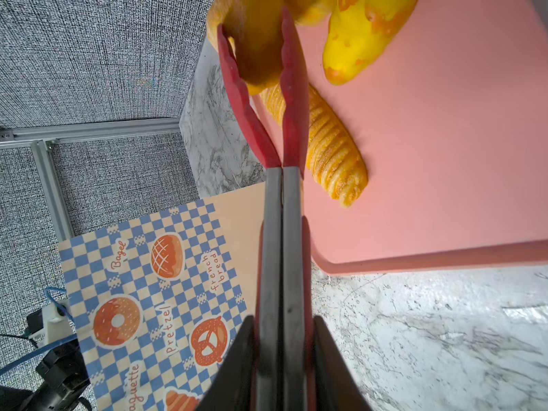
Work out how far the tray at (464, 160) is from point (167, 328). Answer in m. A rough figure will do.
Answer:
0.34
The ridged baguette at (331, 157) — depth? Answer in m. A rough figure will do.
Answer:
0.23
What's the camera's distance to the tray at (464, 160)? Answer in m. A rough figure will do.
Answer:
0.16
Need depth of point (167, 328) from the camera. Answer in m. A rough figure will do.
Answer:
0.29
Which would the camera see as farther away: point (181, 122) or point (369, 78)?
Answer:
point (181, 122)
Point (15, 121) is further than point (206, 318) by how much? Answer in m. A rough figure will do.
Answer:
0.33
